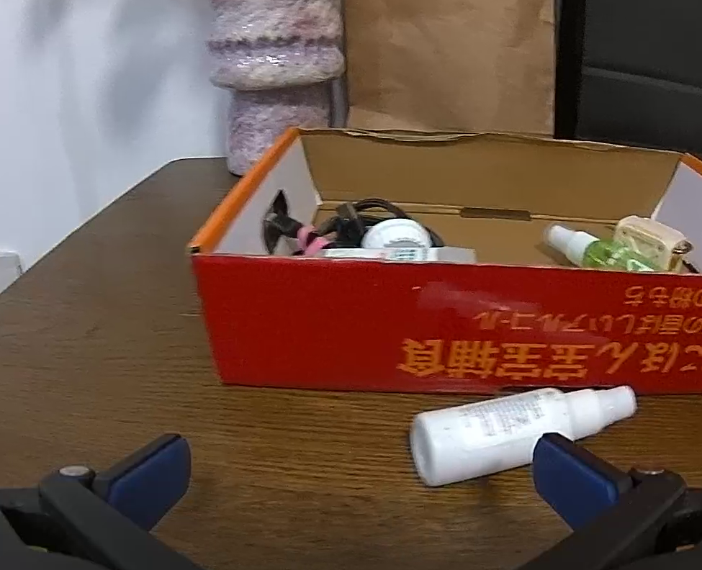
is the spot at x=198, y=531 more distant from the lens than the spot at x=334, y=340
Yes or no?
no
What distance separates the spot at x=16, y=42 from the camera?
Close to 58.6 cm.
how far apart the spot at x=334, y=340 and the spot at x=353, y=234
That's roughly 11.4 cm.
